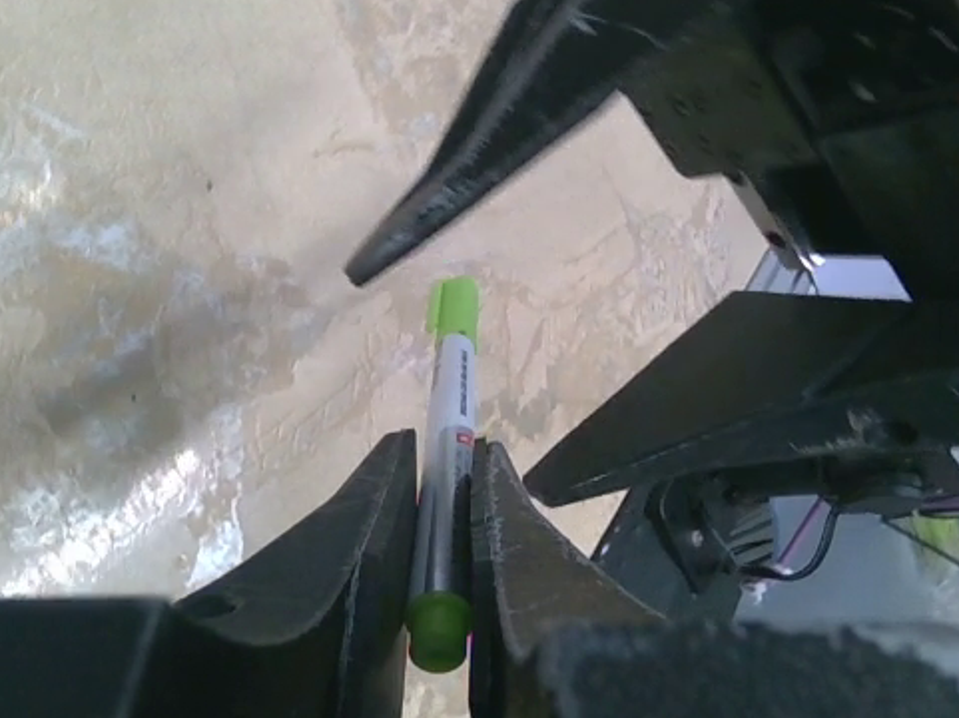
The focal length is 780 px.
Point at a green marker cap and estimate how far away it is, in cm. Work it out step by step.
Position in the image: (437, 621)
Edges: (439, 593), (439, 673)
Span in the image = 673 - 593 = 80 px
Real span ≈ 1.1 cm
Depth = focal length × real span / span in the image = 780 × 1.1 / 80 = 10.7 cm
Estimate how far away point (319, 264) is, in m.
0.295
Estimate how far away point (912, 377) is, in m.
0.131
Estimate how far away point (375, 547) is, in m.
0.091
